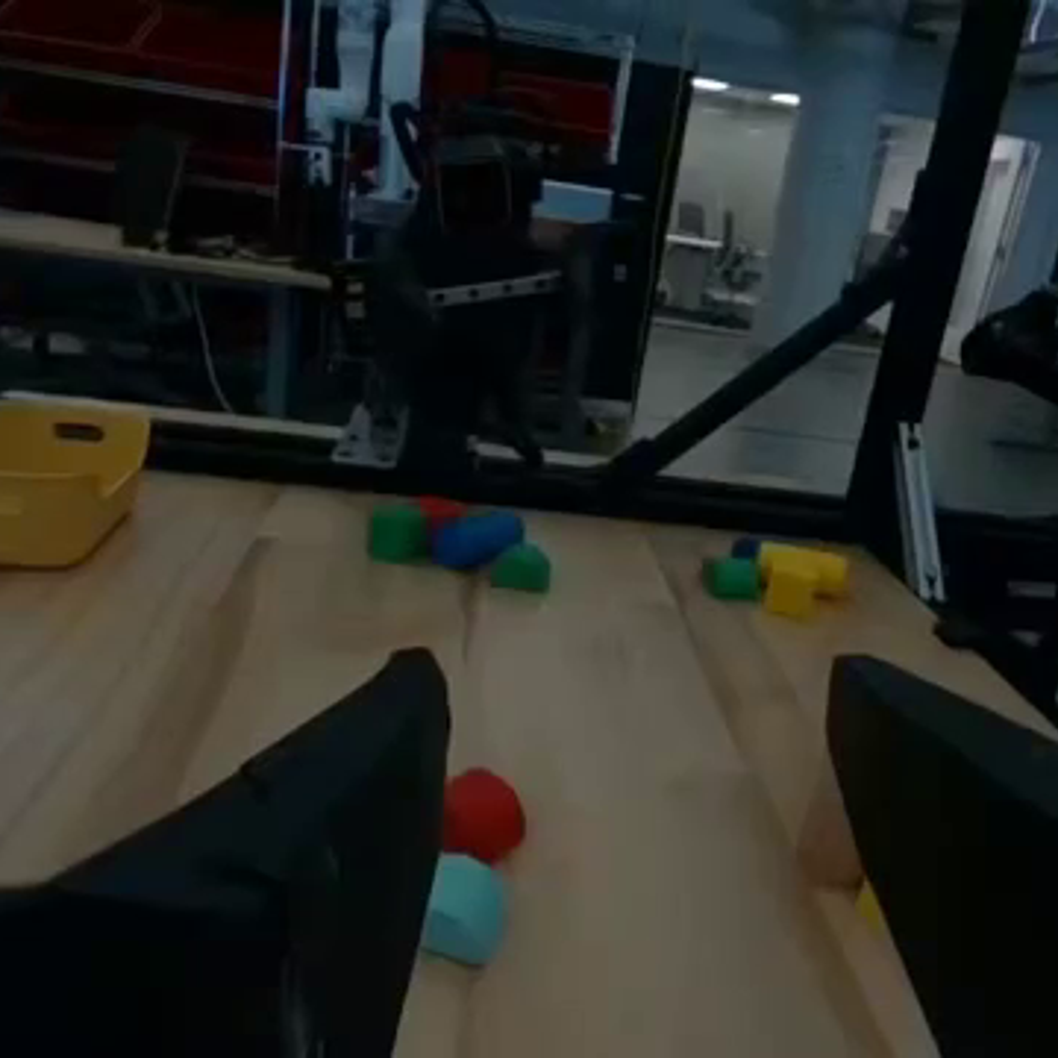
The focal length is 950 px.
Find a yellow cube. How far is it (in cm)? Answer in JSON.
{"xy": [792, 577], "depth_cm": 64.8}
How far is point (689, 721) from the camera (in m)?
0.480
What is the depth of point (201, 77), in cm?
334.4
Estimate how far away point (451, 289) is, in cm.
56.2
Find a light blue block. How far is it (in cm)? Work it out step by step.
Position in the image: (465, 886)
Edge pixels: (456, 959), (478, 861)
Size in pixels = √((478 - 456)² + (959 - 861)²) = 100 px
Physical size ≈ 3.2 cm
Depth = focal length × physical size / size in pixels = 950 × 3.2 / 100 = 30.4 cm
